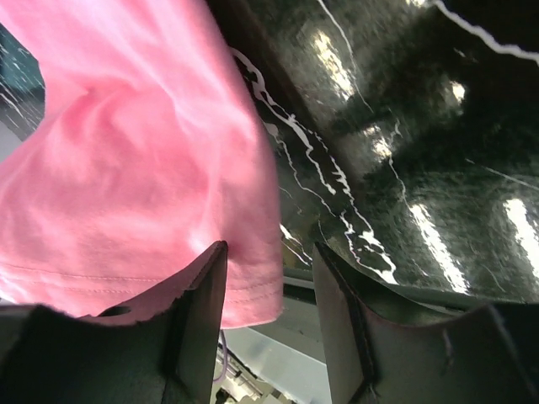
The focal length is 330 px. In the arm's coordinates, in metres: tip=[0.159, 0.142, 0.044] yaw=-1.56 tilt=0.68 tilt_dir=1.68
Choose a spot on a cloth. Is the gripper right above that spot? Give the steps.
Cloth: at (146, 164)
Spot straight below the gripper: (277, 238)
Gap right in the image: about -0.076 m
Gap up in the image: about 0.011 m
Image right, in the arm's axes = (cos(yaw), sin(yaw)) = (cos(-1.56), sin(-1.56)) = (0.011, -1.000)
Image up, in the arm's axes = (-sin(yaw), cos(yaw)) = (1.000, 0.011)
Move = gap right * image right + gap up * image up = -0.076 * (0.011, -1.000) + 0.011 * (1.000, 0.011) = (0.010, 0.076) m
Target = tip + move = (0.159, 0.142) + (0.010, 0.076) = (0.169, 0.218) m
Distance to move = sqrt(0.010^2 + 0.076^2) = 0.077 m
Lined up (within 0.02 m)? 0.077 >= 0.02, so no
